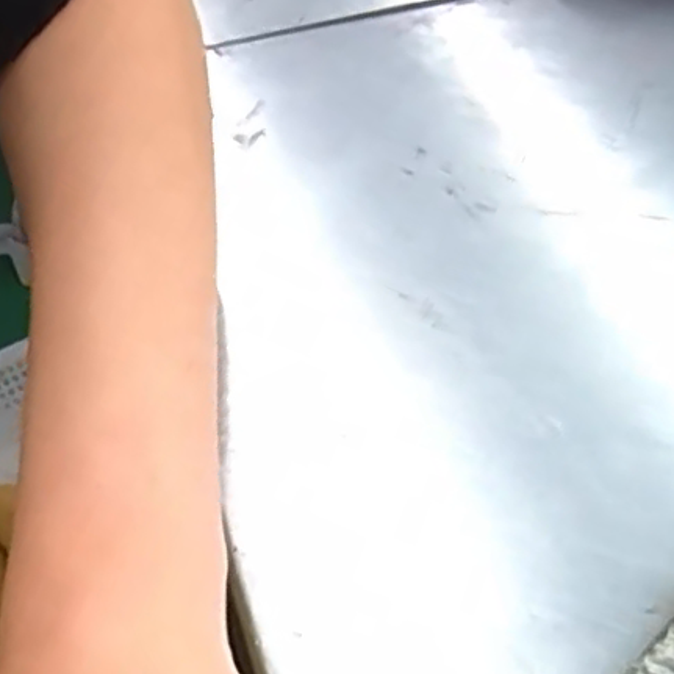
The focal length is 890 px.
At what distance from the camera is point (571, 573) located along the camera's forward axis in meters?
0.589

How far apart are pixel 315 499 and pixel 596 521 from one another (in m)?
0.192

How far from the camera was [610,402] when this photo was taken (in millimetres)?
566

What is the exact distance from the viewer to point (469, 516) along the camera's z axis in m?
0.617

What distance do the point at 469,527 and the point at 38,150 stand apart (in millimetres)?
460

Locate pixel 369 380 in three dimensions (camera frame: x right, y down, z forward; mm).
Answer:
(23, 30, 622)

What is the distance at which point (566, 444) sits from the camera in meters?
0.583

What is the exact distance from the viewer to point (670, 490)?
1.848 feet

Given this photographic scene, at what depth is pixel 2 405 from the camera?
1.062m

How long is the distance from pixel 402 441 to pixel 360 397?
0.042 metres

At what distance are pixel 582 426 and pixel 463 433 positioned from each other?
80mm

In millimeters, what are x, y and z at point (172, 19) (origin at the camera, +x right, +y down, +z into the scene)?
(-50, -97, 265)

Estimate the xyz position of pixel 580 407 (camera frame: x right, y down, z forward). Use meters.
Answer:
(0.155, 0.044, 0.572)

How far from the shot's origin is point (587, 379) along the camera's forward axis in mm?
569

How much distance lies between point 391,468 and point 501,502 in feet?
0.257

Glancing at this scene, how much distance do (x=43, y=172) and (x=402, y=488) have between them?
450 millimetres

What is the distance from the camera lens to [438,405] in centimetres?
61.4

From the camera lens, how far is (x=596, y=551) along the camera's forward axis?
581 mm
